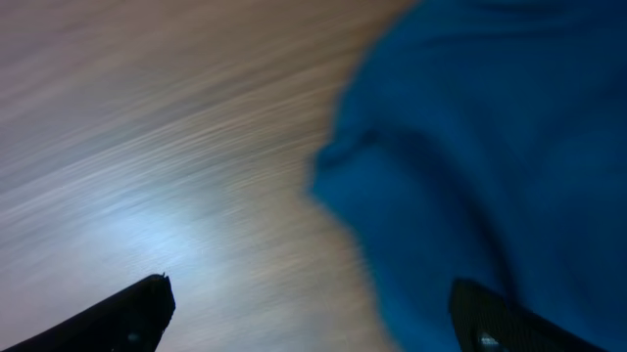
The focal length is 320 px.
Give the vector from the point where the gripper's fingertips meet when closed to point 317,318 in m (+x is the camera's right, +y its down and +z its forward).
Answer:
(0.005, 0.052, 0.097)

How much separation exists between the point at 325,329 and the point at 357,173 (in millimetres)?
96

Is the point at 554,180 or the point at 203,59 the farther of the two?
the point at 203,59

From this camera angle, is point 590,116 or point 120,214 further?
point 120,214

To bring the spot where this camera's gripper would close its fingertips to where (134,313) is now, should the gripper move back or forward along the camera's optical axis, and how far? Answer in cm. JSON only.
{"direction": "back", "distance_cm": 1.9}

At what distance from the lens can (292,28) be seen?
0.201 m

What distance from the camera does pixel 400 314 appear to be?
17.5 cm

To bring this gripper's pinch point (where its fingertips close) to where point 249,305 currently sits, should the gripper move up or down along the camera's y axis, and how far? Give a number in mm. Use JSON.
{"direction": "down", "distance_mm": 48}

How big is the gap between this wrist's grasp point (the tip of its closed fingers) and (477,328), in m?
0.045

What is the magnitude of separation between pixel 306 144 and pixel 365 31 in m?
0.077

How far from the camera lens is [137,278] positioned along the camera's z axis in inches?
8.51

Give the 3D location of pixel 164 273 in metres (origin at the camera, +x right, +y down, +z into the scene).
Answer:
(-0.098, 0.066, 0.212)

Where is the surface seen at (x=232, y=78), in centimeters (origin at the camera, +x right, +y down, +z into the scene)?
(-5.1, -6.3, 20.8)

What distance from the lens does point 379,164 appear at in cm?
17.8

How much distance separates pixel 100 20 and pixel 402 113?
22.4cm

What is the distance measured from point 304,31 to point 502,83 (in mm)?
120

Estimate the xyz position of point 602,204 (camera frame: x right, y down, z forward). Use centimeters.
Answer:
(14.9, 1.5, 16.1)

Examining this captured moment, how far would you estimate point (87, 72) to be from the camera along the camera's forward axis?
0.229 meters

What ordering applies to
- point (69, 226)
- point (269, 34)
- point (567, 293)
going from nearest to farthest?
point (567, 293), point (269, 34), point (69, 226)

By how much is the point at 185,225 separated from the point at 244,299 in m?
0.062

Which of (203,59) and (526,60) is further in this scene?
(203,59)

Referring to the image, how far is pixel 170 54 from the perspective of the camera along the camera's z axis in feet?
0.711

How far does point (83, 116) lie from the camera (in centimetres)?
22.9

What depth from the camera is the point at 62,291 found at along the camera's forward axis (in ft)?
0.746

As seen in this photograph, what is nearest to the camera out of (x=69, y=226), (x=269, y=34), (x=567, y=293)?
(x=567, y=293)

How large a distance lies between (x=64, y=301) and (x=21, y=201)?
0.270 ft

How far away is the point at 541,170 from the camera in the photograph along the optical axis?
16.7 centimetres
